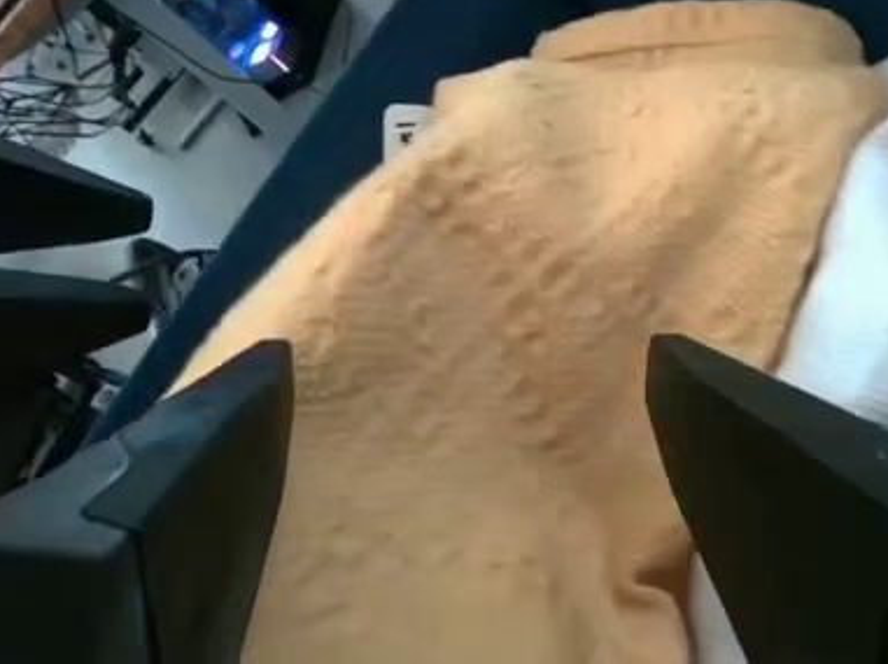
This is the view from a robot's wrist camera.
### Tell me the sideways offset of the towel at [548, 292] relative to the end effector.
right: 0.021 metres

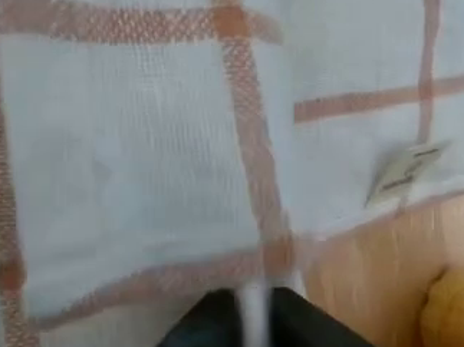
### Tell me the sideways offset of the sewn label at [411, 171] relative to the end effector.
right: 0.072 metres

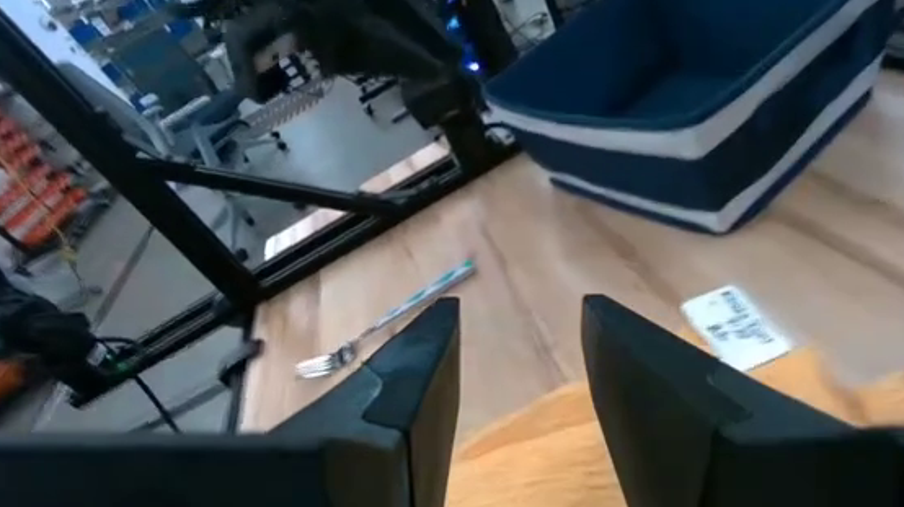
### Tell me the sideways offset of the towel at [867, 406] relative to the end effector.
right: 0.206 metres

